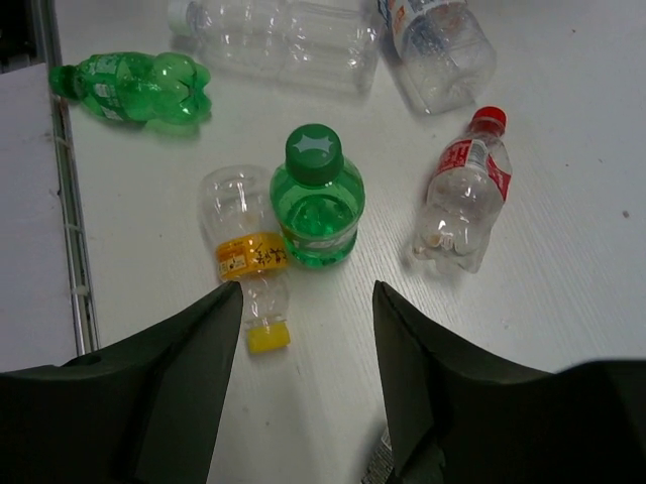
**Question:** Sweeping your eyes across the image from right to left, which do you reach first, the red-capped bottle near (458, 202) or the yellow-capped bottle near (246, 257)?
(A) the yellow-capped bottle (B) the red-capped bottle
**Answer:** B

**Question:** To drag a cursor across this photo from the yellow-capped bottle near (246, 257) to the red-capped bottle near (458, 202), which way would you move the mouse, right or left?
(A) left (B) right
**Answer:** B

